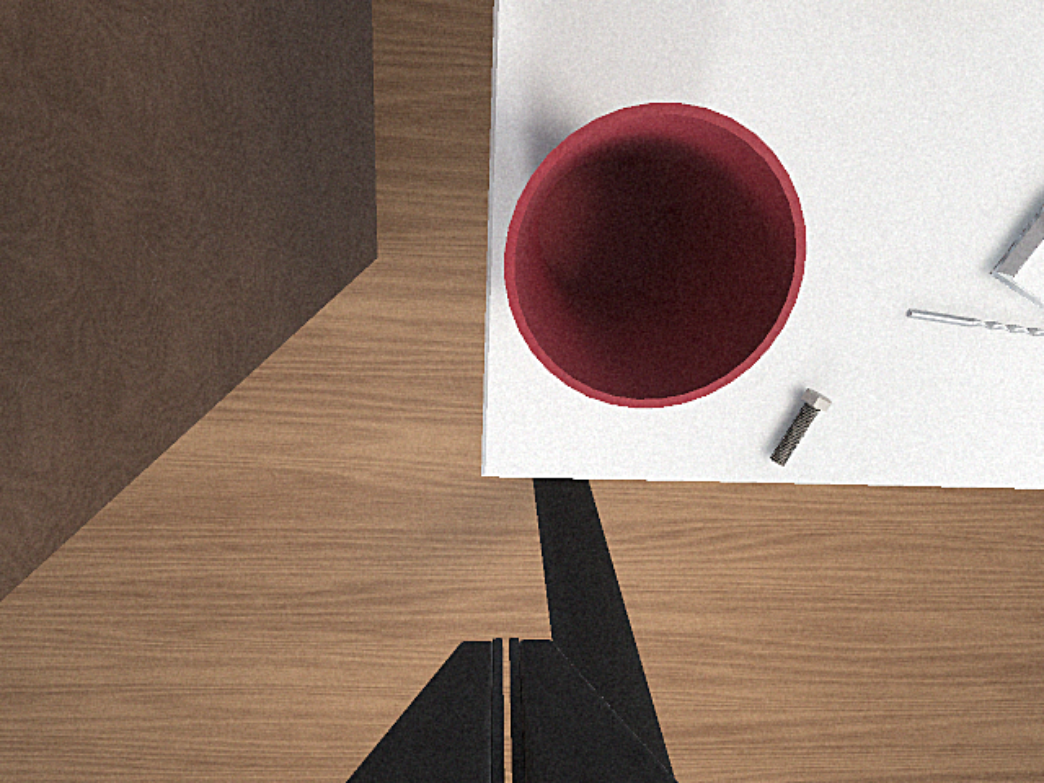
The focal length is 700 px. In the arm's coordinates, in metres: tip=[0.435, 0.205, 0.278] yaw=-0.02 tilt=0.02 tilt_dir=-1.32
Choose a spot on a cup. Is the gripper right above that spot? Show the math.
Cup: pixel (654, 255)
Spot straight below the gripper: (497, 327)
Gap right in the picture ≈ 0.069 m
Gap up in the picture ≈ 0.031 m
Picture right, in the arm's axes = (cos(yaw), sin(yaw)) = (cos(-0.02), sin(-0.02)) = (1.000, -0.020)
Picture up, in the arm's axes = (-sin(yaw), cos(yaw)) = (0.020, 1.000)
Move = gap right * picture right + gap up * picture up = 0.069 * (1.000, -0.020) + 0.031 * (0.020, 1.000) = (0.070, 0.030) m
Target = tip + move = (0.435, 0.205) + (0.070, 0.030) = (0.505, 0.235) m
Distance to move = sqrt(0.070^2 + 0.030^2) = 0.076 m
Lined up (within 0.02 m)? 0.076 >= 0.02, so no
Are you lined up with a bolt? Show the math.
Bolt: pixel (800, 424)
Spot straight below the gripper: (497, 327)
Gap right in the picture ≈ 0.140 m
Gap up in the picture ≈ -0.047 m
Picture right, in the arm's axes = (cos(yaw), sin(yaw)) = (cos(-0.02), sin(-0.02)) = (1.000, -0.020)
Picture up, in the arm's axes = (-sin(yaw), cos(yaw)) = (0.020, 1.000)
Move = gap right * picture right + gap up * picture up = 0.140 * (1.000, -0.020) + (-0.047) * (0.020, 1.000) = (0.139, -0.050) m
Target = tip + move = (0.435, 0.205) + (0.139, -0.050) = (0.574, 0.155) m
Distance to move = sqrt(0.139^2 + (-0.050)^2) = 0.148 m
Lined up (within 0.02 m)? 0.148 >= 0.02, so no
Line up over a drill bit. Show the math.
Drill bit: pixel (969, 322)
Spot straight below the gripper: (497, 327)
Gap right in the picture ≈ 0.215 m
Gap up in the picture ≈ -0.001 m
Picture right, in the arm's axes = (cos(yaw), sin(yaw)) = (cos(-0.02), sin(-0.02)) = (1.000, -0.020)
Picture up, in the arm's axes = (-sin(yaw), cos(yaw)) = (0.020, 1.000)
Move = gap right * picture right + gap up * picture up = 0.215 * (1.000, -0.020) + (-0.001) * (0.020, 1.000) = (0.215, -0.005) m
Target = tip + move = (0.435, 0.205) + (0.215, -0.005) = (0.650, 0.200) m
Distance to move = sqrt(0.215^2 + (-0.005)^2) = 0.215 m
Lined up already (within 0.02 m)? 0.215 >= 0.02, so no
